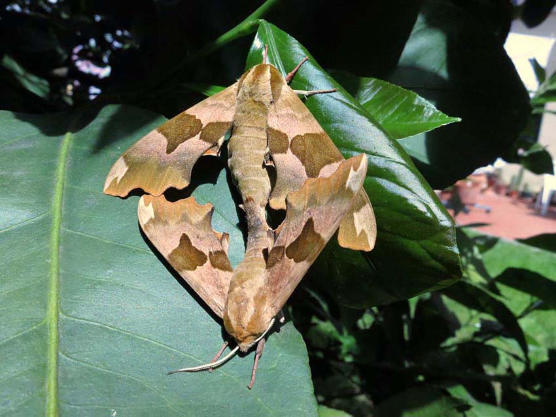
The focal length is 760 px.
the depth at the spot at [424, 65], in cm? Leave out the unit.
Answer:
19.8
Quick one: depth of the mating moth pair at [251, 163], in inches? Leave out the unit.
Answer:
6.5
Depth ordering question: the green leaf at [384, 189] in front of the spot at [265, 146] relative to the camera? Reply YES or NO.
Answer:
YES
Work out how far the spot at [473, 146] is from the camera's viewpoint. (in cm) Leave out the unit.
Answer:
19.1
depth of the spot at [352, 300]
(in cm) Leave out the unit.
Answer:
15.7
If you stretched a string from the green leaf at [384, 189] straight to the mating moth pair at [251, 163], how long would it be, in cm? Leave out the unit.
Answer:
3.3
